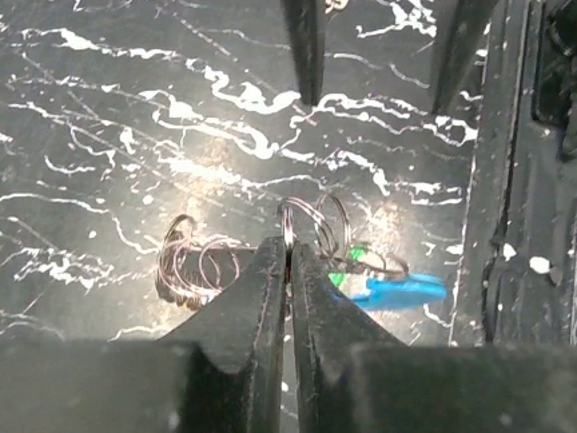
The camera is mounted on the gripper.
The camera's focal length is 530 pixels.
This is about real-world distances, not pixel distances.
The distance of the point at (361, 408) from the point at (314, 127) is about 41.8 centimeters.
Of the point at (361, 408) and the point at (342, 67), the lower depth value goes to the point at (361, 408).
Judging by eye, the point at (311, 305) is 9.6 centimeters from the camera.
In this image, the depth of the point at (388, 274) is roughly 41.5 centimeters.
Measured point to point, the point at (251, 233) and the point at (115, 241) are 10.5 centimeters apart.
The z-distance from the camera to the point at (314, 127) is 44.3 centimeters.
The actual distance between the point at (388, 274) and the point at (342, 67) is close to 18.6 centimeters.
